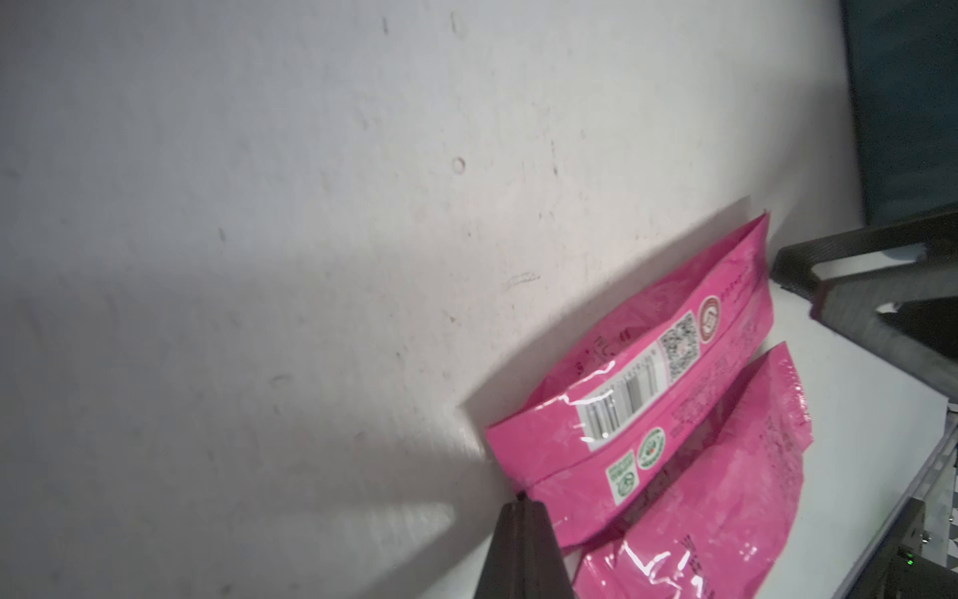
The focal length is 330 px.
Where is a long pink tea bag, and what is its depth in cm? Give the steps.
Location: (646, 348)
Edges: (613, 310), (672, 401)
Apparent span = √((672 − 613)² + (401 − 310)²) = 108 px
Physical span ≈ 3.6 cm
Distance from the camera = focal length × physical span ÷ apparent span = 330 × 3.6 ÷ 108 = 11.0 cm
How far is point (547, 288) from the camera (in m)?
0.10
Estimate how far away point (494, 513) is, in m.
0.10
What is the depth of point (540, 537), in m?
0.08
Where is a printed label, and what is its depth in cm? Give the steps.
Location: (653, 446)
Edges: (642, 469), (662, 429)
Apparent span = √((662 − 642)² + (469 − 429)²) = 45 px
Physical span ≈ 1.5 cm
Distance from the camera = focal length × physical span ÷ apparent span = 330 × 1.5 ÷ 45 = 11.0 cm
